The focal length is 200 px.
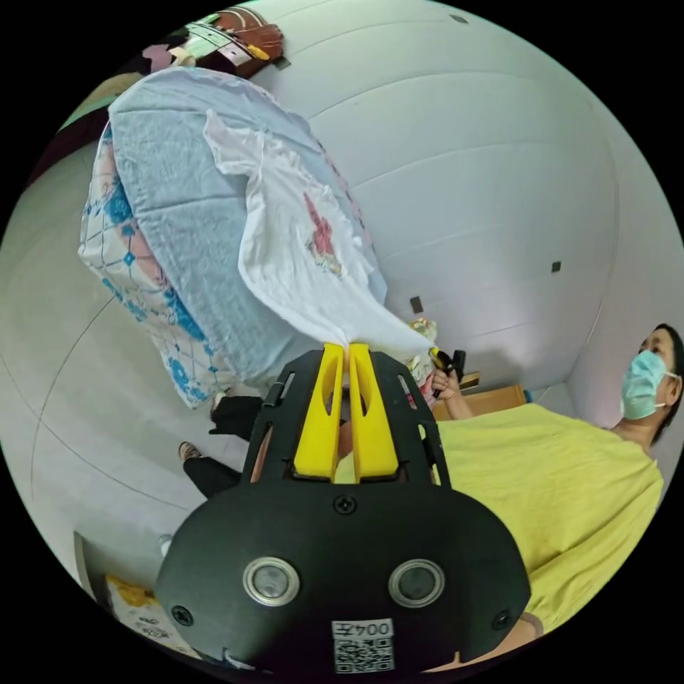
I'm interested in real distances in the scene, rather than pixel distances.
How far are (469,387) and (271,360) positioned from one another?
3.43 metres

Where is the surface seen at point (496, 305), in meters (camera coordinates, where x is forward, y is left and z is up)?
(1.811, -1.661, 0.476)

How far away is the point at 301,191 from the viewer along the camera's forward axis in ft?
1.92

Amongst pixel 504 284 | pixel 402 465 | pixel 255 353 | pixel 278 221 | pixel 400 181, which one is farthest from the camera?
pixel 504 284

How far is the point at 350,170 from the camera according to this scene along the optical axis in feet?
3.90

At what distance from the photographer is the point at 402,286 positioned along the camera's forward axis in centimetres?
192.6

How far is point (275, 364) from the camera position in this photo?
379 millimetres

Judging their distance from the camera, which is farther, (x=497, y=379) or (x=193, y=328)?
(x=497, y=379)

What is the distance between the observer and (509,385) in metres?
2.74

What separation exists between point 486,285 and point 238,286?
7.171ft

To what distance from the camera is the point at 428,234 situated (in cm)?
147.7

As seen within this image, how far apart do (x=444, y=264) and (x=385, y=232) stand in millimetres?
635

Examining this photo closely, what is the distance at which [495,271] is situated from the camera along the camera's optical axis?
1.54 metres

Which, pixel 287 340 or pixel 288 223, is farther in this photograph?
pixel 288 223

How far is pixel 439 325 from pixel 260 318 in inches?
88.63

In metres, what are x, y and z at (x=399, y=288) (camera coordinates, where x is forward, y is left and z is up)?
(1.952, -0.552, 0.617)

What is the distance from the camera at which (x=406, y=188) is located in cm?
122.5

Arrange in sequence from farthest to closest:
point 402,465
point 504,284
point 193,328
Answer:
point 504,284 → point 193,328 → point 402,465

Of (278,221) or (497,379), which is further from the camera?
(497,379)

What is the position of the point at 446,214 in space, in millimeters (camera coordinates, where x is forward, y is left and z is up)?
(1301, -826, 1097)

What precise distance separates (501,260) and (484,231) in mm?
351

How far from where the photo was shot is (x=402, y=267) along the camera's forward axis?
1.77 meters

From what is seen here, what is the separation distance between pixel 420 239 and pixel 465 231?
417 mm
